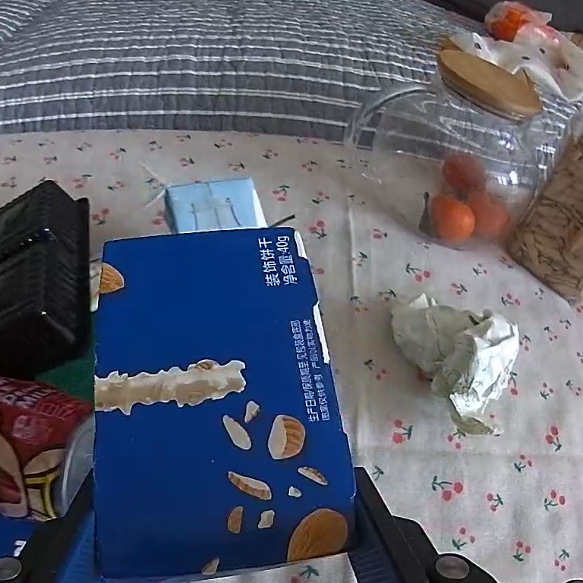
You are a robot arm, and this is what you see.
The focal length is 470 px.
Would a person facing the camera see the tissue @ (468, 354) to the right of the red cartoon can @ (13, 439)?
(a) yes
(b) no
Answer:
(b)
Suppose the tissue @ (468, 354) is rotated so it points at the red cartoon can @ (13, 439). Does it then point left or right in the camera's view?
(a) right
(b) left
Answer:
(b)
